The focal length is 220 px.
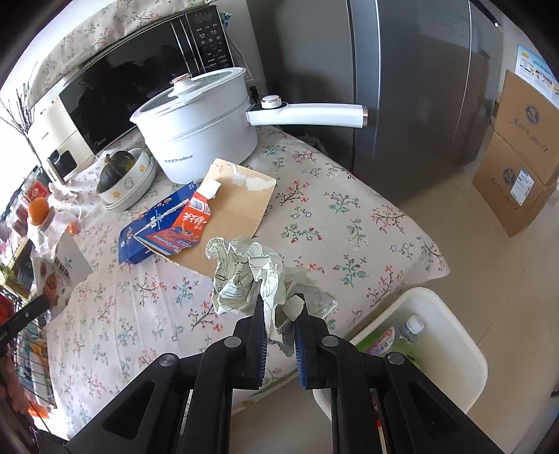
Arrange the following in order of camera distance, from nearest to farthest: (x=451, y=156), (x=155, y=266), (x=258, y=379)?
1. (x=258, y=379)
2. (x=155, y=266)
3. (x=451, y=156)

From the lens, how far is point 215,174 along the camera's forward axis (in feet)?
1.044

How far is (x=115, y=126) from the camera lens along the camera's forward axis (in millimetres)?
369

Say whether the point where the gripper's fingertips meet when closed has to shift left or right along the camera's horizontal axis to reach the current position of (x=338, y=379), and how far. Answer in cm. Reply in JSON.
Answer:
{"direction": "right", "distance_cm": 1.8}

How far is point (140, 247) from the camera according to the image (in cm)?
29.4

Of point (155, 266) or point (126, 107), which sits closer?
point (155, 266)

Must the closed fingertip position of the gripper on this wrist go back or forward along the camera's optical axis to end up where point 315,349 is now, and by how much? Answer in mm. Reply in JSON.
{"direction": "back", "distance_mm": 55}

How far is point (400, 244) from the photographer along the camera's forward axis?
0.252 meters

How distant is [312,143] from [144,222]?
20.16 inches

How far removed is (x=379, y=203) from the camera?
0.962 feet

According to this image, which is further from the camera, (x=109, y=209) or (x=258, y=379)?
(x=109, y=209)

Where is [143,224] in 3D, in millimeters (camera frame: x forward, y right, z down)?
(321, -241, -37)

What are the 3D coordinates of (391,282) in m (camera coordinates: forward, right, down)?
(0.231, 0.132, 0.044)

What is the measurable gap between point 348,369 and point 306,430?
19.82 inches

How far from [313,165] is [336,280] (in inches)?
8.79

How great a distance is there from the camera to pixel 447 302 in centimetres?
46.4

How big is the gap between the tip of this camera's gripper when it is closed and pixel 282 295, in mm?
35

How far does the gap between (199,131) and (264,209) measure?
0.168 meters

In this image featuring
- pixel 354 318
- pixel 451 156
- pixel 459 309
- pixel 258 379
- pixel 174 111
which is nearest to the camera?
pixel 258 379

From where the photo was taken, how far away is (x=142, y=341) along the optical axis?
0.773 feet

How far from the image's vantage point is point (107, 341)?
0.783 feet

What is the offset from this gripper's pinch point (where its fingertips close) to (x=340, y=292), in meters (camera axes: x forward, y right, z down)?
(0.104, 0.067, 0.016)

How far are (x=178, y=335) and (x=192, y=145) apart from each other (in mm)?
287

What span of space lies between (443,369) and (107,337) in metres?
0.592

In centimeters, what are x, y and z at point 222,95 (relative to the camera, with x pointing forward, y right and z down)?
(26.8, -9.1, -23.4)

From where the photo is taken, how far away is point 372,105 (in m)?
0.321

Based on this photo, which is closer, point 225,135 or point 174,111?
point 174,111
